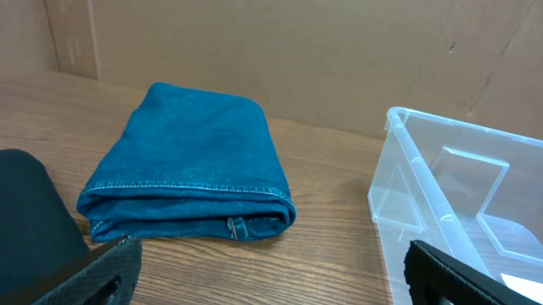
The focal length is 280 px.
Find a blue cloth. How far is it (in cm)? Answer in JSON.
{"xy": [187, 180], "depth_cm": 28.0}
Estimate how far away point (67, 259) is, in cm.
20.3
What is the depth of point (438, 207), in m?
0.207
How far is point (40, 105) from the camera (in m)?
0.481
